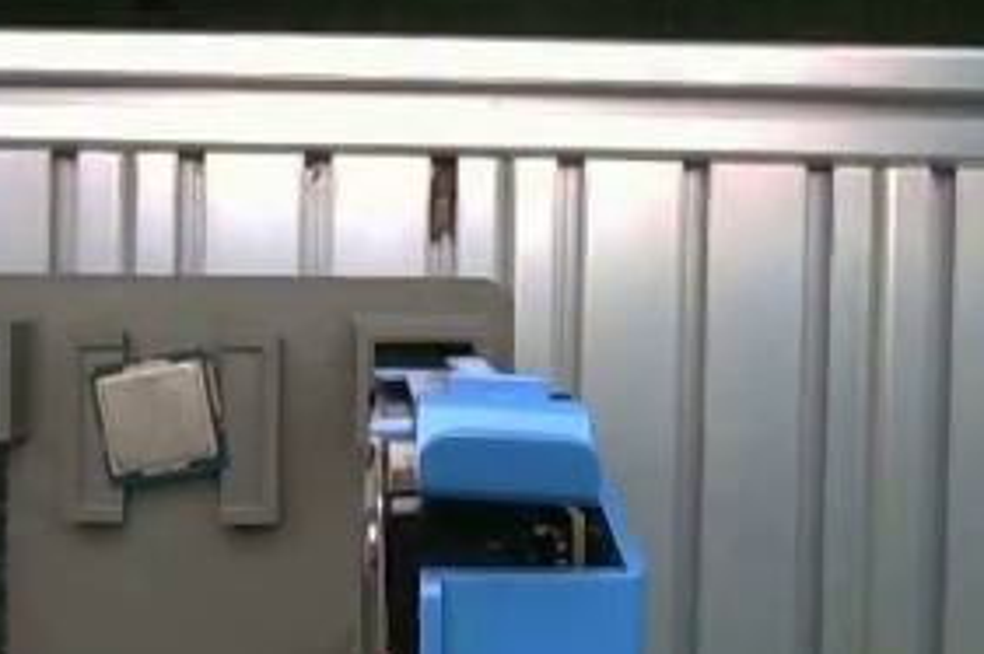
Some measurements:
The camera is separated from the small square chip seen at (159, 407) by 17 inches.
